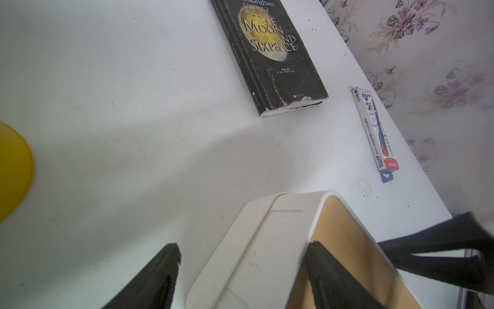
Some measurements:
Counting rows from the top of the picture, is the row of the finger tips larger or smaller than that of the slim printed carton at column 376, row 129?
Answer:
The row number is larger for the finger tips.
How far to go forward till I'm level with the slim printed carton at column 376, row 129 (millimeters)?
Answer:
That'd be 285 mm.
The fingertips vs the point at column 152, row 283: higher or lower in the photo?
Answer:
The fingertips are higher in the photo.
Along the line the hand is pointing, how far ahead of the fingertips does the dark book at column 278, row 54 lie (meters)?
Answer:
Around 0.266 m to go.
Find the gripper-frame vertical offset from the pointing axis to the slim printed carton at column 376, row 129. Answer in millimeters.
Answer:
Go 36 mm down.
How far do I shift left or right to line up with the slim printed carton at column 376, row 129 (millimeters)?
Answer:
Looks like 282 mm to the right.
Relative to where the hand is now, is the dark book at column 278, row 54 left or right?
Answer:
Right, that's it.
